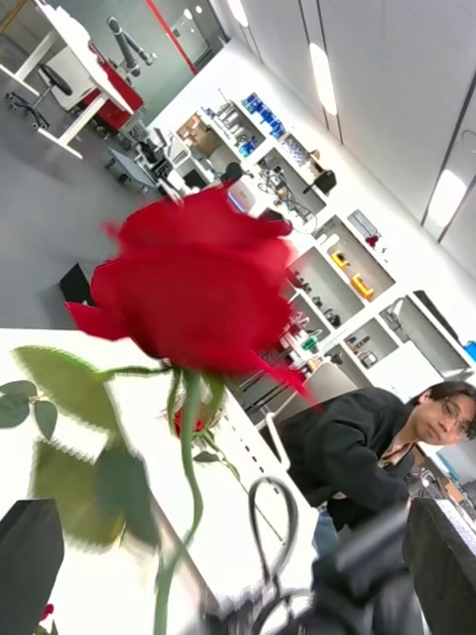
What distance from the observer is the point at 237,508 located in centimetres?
75.3

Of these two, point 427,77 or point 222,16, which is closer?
point 427,77

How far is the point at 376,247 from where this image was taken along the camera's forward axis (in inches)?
212.58

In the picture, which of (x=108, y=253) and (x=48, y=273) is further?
(x=108, y=253)

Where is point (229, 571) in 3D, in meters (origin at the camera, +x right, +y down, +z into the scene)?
(-0.010, 0.401, 0.608)

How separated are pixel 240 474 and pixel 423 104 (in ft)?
13.502

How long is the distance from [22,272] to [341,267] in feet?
13.922

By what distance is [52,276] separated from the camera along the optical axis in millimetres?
2405

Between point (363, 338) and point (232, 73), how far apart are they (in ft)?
15.171

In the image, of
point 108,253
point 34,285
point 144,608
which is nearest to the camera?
point 144,608

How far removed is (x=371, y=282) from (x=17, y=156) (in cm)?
433.9

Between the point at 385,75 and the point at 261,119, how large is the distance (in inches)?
93.26

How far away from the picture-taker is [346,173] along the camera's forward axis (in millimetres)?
5653

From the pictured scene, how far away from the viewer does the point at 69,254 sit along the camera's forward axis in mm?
2766

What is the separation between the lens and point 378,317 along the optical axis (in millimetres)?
5196

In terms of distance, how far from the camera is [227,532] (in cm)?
68.0

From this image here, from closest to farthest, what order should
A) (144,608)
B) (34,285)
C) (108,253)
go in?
(144,608), (34,285), (108,253)

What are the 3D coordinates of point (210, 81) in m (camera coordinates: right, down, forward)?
(-0.392, -3.690, 6.022)

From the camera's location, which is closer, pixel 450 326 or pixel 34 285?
pixel 34 285

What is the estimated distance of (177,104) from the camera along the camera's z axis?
604.3 centimetres

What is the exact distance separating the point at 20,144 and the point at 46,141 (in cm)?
64.7

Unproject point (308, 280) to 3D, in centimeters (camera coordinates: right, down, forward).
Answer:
(103.4, -53.4, 551.9)

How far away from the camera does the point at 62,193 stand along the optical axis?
3407 millimetres
